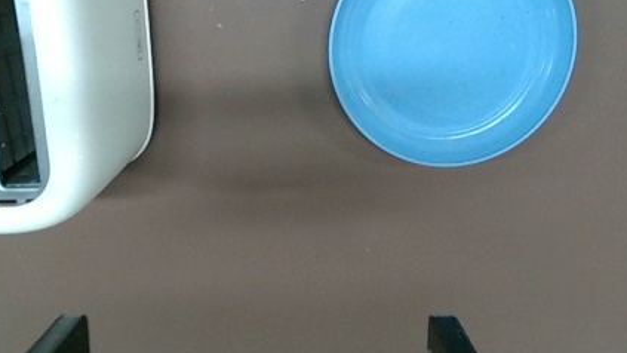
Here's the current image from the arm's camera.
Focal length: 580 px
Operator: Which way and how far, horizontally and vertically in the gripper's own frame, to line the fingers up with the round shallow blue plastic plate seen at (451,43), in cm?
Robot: 13.8 cm right and 8.9 cm up.
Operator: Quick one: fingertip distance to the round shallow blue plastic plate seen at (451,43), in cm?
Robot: Approximately 36.0 cm.
